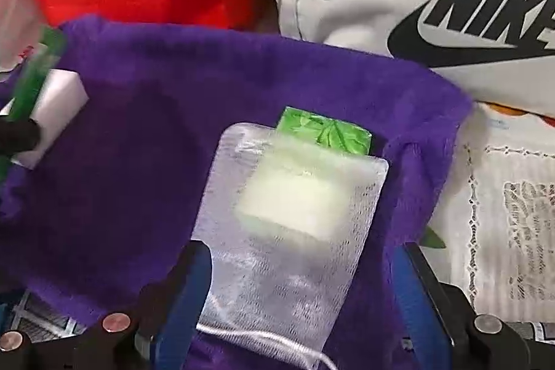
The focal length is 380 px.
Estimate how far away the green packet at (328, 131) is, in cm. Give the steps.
Actual size ≈ 5.4 cm
Opposite edges: (280, 119), (370, 143)
Size in the image = √((370 - 280)² + (143 - 119)²) = 93 px
Distance = focal length · actual size / size in the image = 380 · 5.4 / 93 = 22.1 cm
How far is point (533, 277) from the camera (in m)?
0.18
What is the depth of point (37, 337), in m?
0.17
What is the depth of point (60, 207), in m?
0.22
